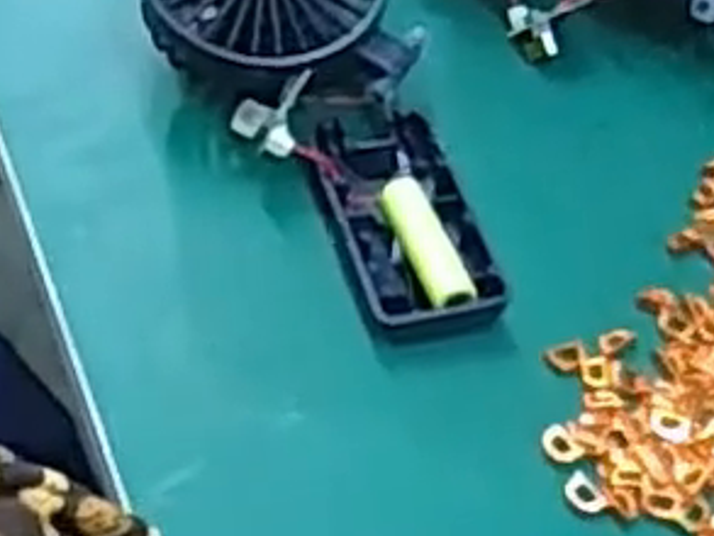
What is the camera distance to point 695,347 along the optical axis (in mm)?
490

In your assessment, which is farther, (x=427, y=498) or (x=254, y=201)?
(x=254, y=201)

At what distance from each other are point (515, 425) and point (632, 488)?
1.54 inches

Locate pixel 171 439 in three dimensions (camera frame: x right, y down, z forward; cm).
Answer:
(-5.4, 5.1, 46.6)

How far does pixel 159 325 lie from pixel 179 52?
4.34 inches

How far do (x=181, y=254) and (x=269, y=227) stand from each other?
30 mm

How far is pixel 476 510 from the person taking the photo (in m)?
0.45

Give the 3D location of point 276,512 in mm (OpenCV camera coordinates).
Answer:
(-23, 70, 450)

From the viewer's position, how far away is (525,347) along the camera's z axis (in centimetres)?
48.7

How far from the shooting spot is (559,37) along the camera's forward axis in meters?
0.58

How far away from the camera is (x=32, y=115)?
545mm

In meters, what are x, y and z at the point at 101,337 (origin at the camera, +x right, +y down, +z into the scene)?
(-0.080, 0.022, 0.493)

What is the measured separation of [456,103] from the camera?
569mm

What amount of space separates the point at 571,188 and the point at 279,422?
0.463 feet

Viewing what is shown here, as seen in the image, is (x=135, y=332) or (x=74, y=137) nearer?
(x=135, y=332)

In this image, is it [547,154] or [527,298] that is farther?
[547,154]

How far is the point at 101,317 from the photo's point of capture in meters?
0.50

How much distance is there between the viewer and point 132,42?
58.8 cm

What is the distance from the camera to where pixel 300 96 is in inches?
20.93

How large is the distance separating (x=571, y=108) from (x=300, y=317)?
0.14m

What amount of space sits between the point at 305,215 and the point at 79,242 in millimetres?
75
